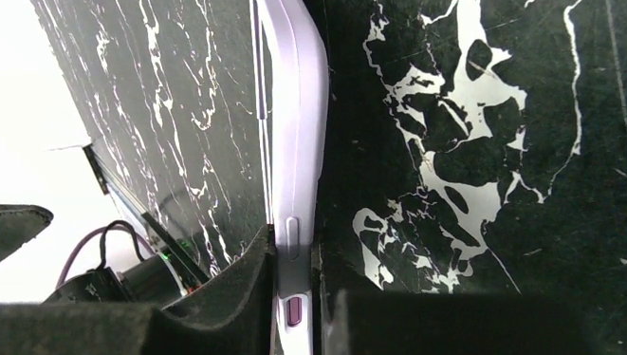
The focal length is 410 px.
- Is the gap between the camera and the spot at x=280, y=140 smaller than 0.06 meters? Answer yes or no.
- No.
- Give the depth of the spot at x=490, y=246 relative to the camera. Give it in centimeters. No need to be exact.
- 12 centimeters.
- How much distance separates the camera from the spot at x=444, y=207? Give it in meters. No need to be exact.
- 0.13 meters.
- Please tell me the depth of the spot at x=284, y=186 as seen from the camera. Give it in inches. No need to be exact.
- 4 inches.
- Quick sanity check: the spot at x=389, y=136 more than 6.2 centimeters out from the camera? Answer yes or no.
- Yes.
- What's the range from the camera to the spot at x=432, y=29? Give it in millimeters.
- 107 millimeters.
